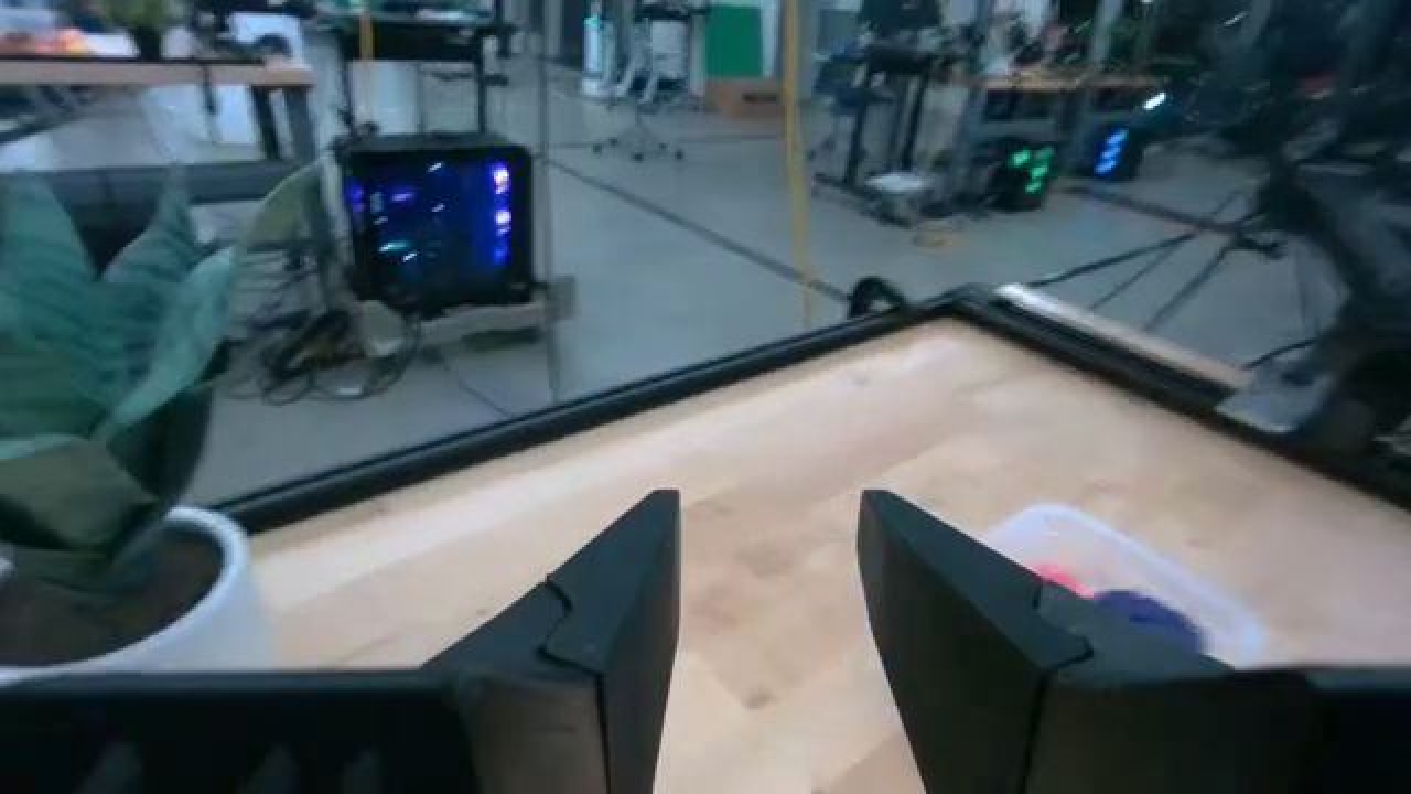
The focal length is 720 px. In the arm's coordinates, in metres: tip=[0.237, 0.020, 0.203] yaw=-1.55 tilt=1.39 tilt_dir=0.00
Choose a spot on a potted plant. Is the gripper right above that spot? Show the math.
Potted plant: at (91, 442)
Spot straight below the gripper: below the image
Offset right in the image ~ -0.188 m
Offset up in the image ~ 0.090 m
Image right, in the arm's axes = (cos(yaw), sin(yaw)) = (cos(-1.55), sin(-1.55)) = (0.021, -1.000)
Image up, in the arm's axes = (-sin(yaw), cos(yaw)) = (1.000, 0.021)
Move = offset right * image right + offset up * image up = -0.188 * (0.021, -1.000) + 0.090 * (1.000, 0.021) = (0.086, 0.190) m
Target = tip + move = (0.237, 0.020) + (0.086, 0.190) = (0.323, 0.210) m
Distance to move = sqrt(0.086**2 + 0.190**2) = 0.209 m
Lined up (within 0.02 m)? 0.209 >= 0.02, so no
